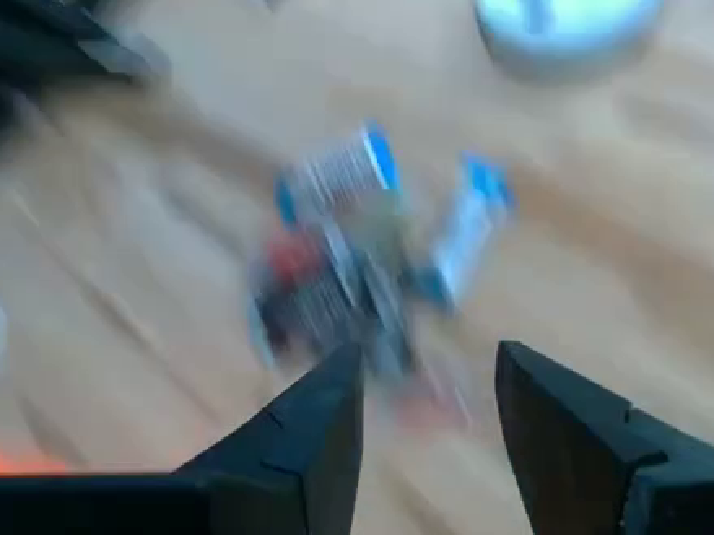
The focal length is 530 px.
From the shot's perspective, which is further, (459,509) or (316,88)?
(316,88)

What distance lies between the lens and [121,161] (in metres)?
0.49

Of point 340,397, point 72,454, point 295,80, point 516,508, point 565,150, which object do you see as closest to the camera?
point 340,397

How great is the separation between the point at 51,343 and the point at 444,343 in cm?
33.3

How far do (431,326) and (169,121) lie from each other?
317mm

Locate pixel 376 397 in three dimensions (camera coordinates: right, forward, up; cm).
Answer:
(1.3, 33.0, -8.2)

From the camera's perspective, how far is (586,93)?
0.35 m

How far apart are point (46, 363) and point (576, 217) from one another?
0.43 metres

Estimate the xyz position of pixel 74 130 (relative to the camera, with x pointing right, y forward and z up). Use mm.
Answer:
(-279, 536, 135)

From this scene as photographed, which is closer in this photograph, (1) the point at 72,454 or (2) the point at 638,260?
(2) the point at 638,260

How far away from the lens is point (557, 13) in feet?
1.12

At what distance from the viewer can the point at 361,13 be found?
44.9cm

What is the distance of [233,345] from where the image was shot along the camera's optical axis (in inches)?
15.15

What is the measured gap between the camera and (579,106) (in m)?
0.35

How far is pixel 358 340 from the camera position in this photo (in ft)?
1.11

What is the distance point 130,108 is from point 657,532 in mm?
555

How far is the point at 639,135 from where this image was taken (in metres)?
0.33

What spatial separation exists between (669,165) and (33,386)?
50.1 cm

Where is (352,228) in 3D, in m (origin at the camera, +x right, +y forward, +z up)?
(-0.003, 0.370, 0.027)

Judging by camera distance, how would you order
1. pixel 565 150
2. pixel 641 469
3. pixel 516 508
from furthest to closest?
1. pixel 565 150
2. pixel 516 508
3. pixel 641 469

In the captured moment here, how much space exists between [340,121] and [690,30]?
252 millimetres

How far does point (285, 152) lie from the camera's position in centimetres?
42.8

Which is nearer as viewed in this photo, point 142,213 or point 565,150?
point 565,150
